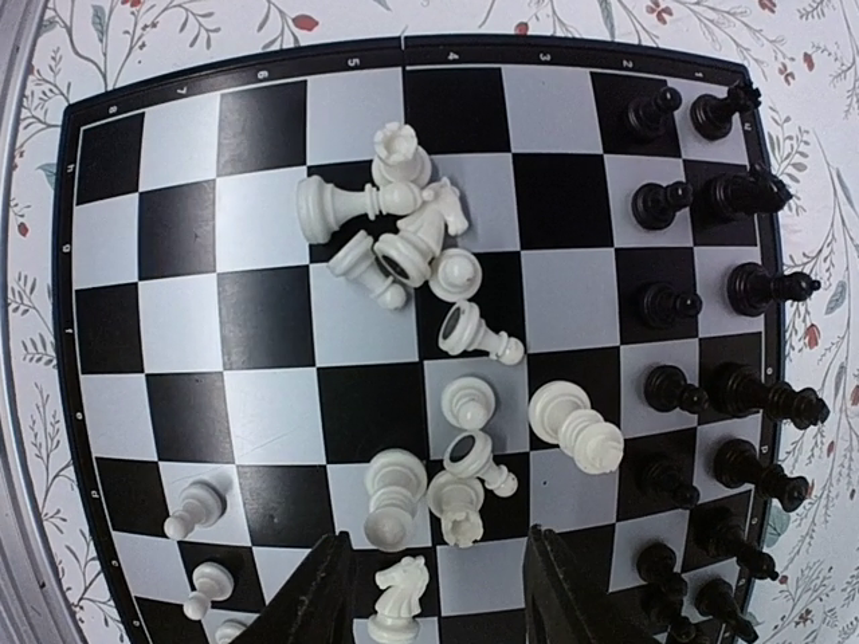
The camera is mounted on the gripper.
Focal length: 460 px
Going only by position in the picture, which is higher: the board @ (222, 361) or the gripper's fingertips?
the board @ (222, 361)
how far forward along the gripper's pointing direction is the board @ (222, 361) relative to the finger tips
about 0.055 m
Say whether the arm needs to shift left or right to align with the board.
left
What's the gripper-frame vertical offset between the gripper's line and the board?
up by 0.017 m
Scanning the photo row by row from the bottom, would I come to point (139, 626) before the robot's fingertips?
yes
